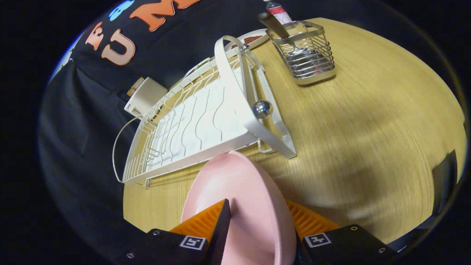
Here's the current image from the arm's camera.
line length the white box @ column 145, row 95 to the wooden table @ column 364, row 122 - 70.7 centimetres.
the white box @ column 145, row 95 camera distance - 54.1 centimetres.
the wooden table @ column 364, row 122 range from camera - 12.3 centimetres.
pixel column 358, row 70 depth - 15.4 centimetres.
distance from camera to pixel column 280, row 158 - 17.0 centimetres.
